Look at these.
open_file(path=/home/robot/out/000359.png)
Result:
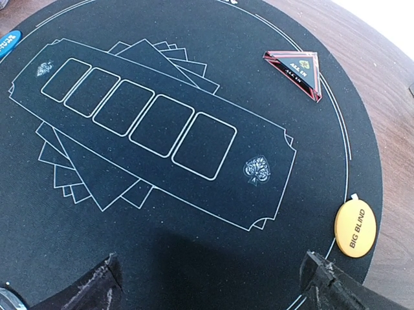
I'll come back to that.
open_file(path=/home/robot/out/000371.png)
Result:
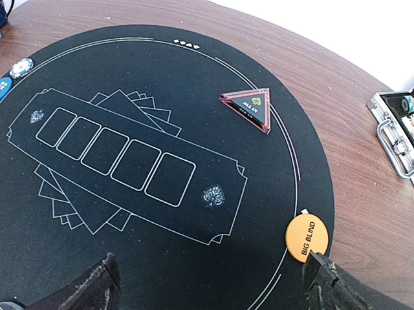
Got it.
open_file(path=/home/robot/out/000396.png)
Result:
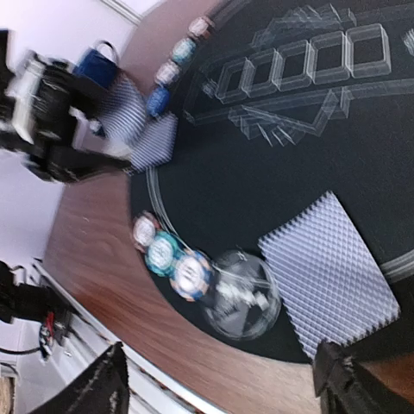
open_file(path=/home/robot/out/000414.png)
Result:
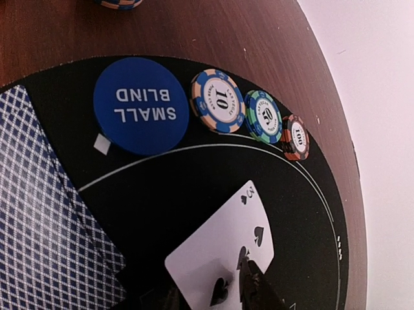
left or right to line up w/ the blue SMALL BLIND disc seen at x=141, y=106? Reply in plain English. For alignment with the blue SMALL BLIND disc seen at x=141, y=106, the direction of travel is left.
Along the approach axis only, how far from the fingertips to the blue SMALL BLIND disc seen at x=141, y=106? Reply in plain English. The fingertips would come level with the blue SMALL BLIND disc seen at x=141, y=106 after a forward move of 31 millimetres.
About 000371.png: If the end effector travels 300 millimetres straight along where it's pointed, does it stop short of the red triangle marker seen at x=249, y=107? No
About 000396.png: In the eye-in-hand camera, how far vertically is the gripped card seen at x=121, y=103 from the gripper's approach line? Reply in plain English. The vertical component of the gripped card seen at x=121, y=103's offset from the gripper axis, in the wrist image, is 72 millimetres up.
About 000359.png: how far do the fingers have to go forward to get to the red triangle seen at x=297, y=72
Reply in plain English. Counting only the direction the gripper points, the red triangle seen at x=297, y=72 is ahead of the jaw tips by 145 millimetres.
